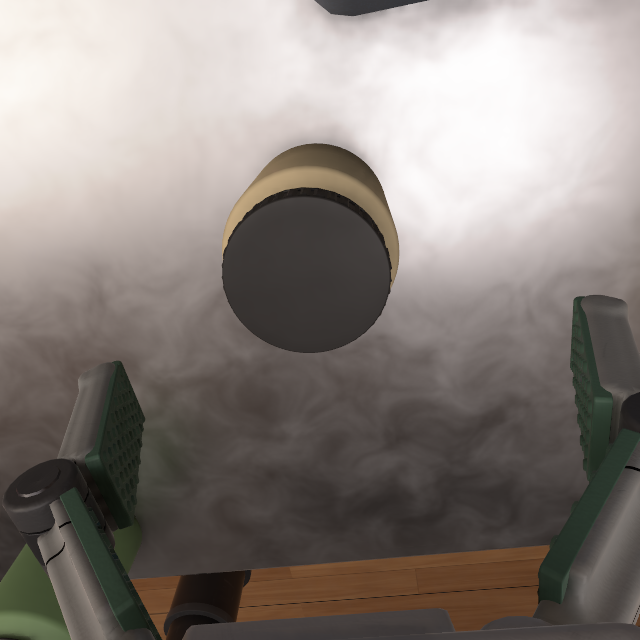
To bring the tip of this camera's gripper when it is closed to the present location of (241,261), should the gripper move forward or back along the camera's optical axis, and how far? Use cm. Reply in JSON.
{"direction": "forward", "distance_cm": 8.7}

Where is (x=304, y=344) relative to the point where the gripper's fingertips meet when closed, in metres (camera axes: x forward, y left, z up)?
(0.106, 0.015, 0.000)

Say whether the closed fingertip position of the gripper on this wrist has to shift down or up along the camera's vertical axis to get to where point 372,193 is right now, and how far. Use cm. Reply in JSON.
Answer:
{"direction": "up", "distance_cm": 8.0}

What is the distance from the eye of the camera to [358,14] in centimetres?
28.1

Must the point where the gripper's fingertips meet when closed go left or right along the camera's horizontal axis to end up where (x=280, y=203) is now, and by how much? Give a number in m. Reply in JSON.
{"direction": "left", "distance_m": 0.025}

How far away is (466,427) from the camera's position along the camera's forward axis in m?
0.445

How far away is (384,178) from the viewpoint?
1.148ft

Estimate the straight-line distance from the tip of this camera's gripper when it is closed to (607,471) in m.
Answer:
0.084

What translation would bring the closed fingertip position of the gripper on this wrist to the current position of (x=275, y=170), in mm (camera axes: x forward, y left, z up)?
(105, 30, 93)

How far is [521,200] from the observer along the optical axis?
353 millimetres

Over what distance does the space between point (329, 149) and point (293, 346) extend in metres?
0.133

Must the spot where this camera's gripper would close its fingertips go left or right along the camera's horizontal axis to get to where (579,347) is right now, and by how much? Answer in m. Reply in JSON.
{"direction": "right", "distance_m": 0.060}

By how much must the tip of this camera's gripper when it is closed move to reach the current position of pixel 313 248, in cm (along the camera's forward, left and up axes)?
(8.2, 1.0, 4.8)

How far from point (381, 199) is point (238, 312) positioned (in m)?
0.098

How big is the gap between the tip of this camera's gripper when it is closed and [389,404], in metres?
0.292

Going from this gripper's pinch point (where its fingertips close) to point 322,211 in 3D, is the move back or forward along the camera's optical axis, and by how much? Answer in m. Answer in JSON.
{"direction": "forward", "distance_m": 0.074}

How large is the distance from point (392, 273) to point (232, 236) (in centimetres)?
9.1

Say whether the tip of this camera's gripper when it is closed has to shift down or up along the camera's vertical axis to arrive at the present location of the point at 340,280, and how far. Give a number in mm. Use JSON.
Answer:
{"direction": "up", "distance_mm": 33}

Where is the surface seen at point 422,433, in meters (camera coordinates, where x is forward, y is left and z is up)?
(0.451, -0.093, -0.103)

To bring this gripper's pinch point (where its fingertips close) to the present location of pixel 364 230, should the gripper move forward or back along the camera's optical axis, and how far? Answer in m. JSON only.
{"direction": "forward", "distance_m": 0.077}
